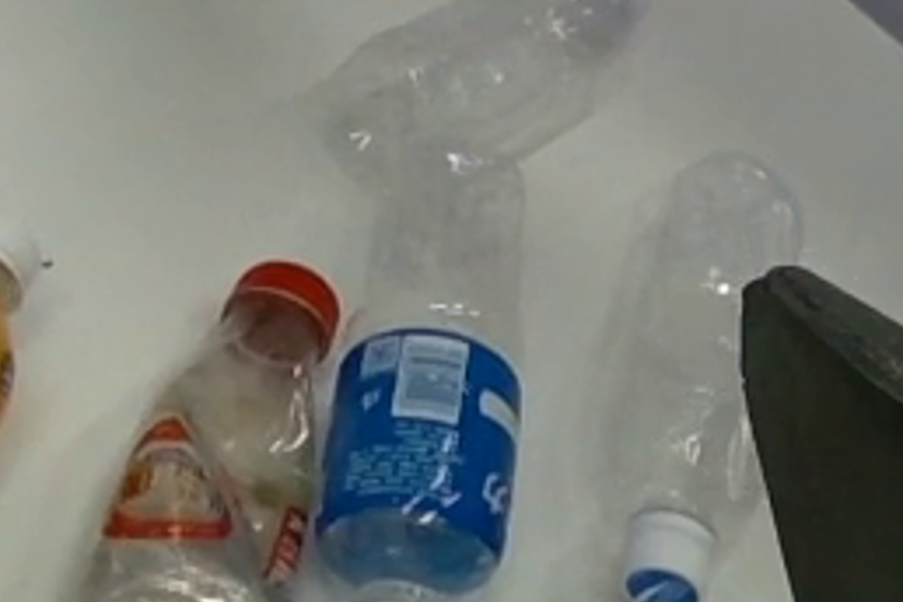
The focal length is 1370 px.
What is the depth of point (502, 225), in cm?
58.6
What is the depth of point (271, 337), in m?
0.47
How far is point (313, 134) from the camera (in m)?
0.59
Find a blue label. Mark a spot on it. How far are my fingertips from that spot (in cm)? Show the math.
Where the fingertips would meet: at (362, 281), depth ≈ 14.9 cm
Blue label: at (425, 425), depth ≈ 43.6 cm
Ahead = object depth - fingertip depth = 43.6 - 14.9 = 28.7 cm
Right of the fingertips ≈ 0.9 cm
Down from the fingertips ≈ 7.7 cm
Distance = √(ahead² + right² + down²) = √(28.7² + 0.9² + 7.7²) = 29.7 cm
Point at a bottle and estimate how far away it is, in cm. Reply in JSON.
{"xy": [722, 232], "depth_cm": 59.7}
